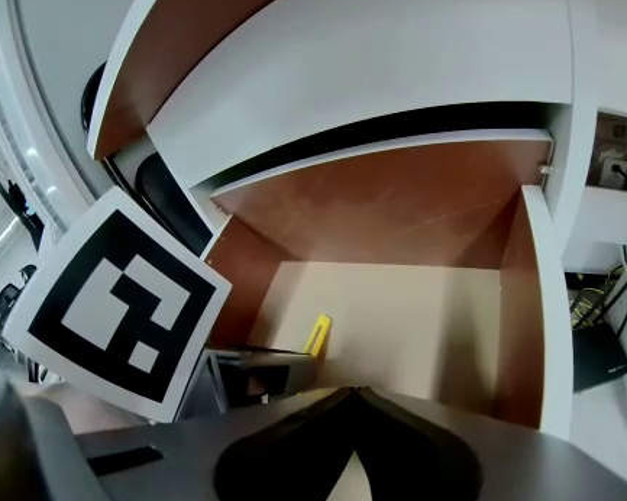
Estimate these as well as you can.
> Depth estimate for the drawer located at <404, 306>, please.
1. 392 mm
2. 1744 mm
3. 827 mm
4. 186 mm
4.
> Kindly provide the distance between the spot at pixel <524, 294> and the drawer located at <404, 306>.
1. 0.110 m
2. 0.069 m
1.
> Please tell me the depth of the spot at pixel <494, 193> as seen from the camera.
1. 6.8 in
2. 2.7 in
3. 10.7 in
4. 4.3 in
4.
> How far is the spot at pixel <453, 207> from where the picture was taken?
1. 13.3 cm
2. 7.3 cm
1.
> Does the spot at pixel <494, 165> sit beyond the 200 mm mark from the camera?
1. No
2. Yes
1.
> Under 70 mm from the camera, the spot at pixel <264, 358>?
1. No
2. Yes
1.
